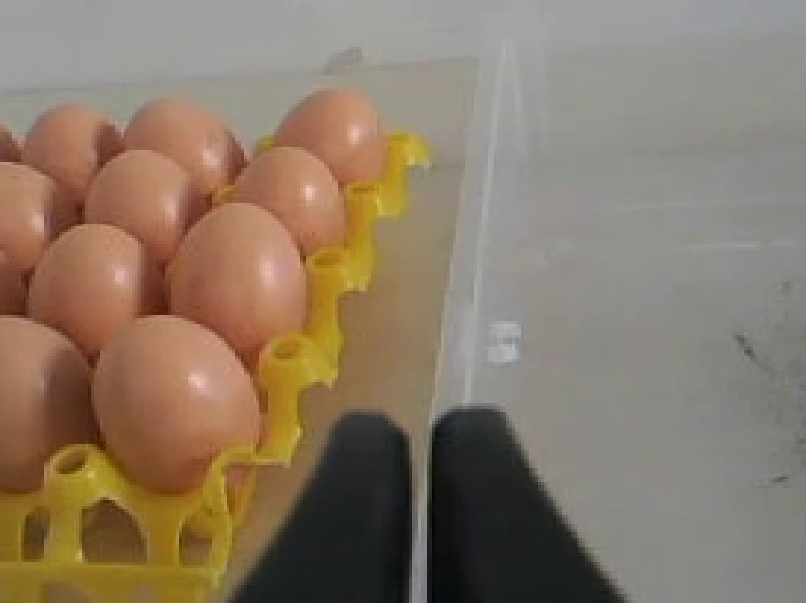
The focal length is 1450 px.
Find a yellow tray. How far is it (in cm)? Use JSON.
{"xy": [145, 554], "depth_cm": 41.7}
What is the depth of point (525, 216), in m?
0.567
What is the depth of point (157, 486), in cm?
40.5
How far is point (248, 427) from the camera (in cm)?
41.1
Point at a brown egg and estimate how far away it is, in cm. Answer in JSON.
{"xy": [177, 398], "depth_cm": 39.9}
